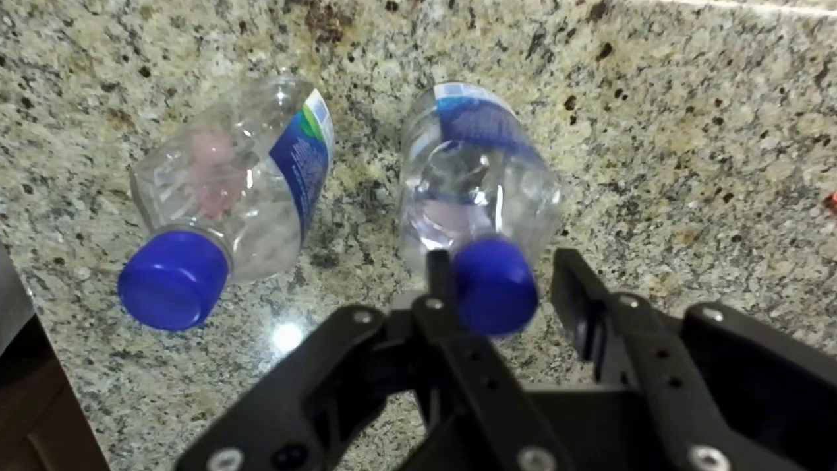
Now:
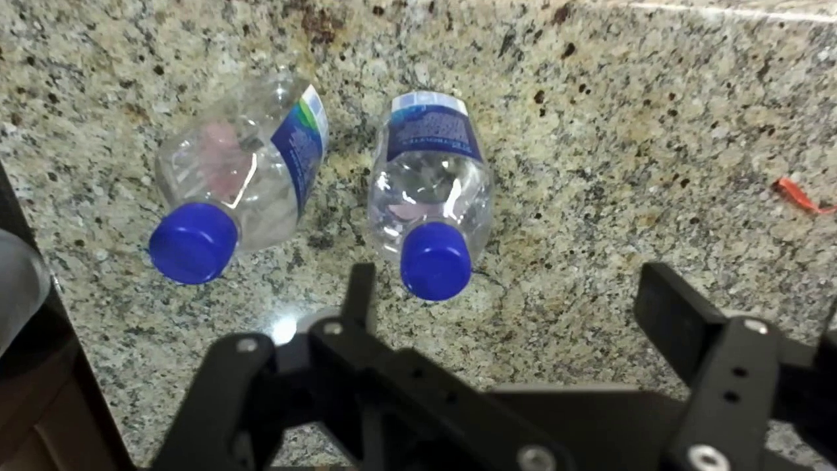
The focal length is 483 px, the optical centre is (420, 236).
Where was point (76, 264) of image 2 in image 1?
[56, 283]
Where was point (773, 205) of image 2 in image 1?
[824, 222]
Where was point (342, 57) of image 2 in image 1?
[350, 58]
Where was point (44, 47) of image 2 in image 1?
[16, 46]
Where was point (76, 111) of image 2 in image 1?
[53, 116]
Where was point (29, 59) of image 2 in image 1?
[0, 58]
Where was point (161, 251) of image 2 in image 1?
[134, 293]
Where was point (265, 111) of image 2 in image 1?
[264, 118]
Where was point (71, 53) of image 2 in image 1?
[46, 53]
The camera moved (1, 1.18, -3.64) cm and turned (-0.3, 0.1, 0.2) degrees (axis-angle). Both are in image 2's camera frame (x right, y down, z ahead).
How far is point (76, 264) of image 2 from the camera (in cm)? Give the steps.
In image 1: (56, 283)
Lens distortion: small
With the camera's turn undone = (56, 283) rotated by (0.3, -0.1, -0.2) degrees = (55, 282)
Shift in x = 55 - 76 = -21 px
Pixels from centre = 55 - 420 = -365 px
Depth = (focal length * move right - pixels from centre * move ahead) / shift = (483 * 1 - (-365) * (-3.64)) / (-21) = (483 - 1328.6) / (-21) = -845.6 / (-21) = 40.3 cm
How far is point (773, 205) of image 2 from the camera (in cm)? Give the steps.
In image 1: (824, 222)
Lens distortion: small
With the camera's turn undone = (824, 222) rotated by (0.3, -0.1, -0.2) degrees = (823, 218)
Shift in x = 823 - 773 = 50 px
Pixels from centre = 823 - 420 = 403 px
Depth = (focal length * move right - pixels from centre * move ahead) / shift = (483 * 1 - 403 * (-3.64)) / 50 = (483 - (-1466.92)) / 50 = 1949.92 / 50 = 39.0 cm
